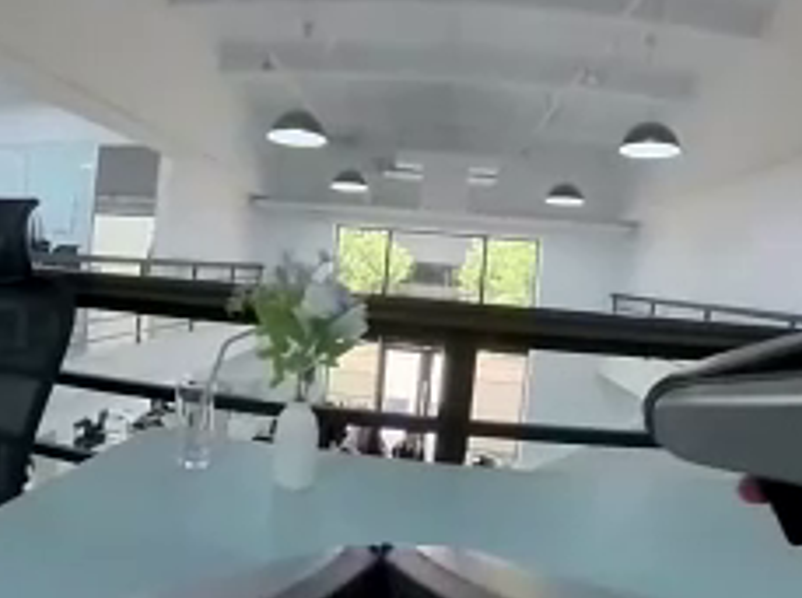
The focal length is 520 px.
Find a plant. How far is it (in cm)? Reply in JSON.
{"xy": [309, 319], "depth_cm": 66.8}
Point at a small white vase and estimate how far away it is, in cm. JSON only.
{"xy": [292, 431], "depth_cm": 71.4}
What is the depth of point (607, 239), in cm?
646.1
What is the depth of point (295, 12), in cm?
456.6
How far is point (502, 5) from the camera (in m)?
3.986
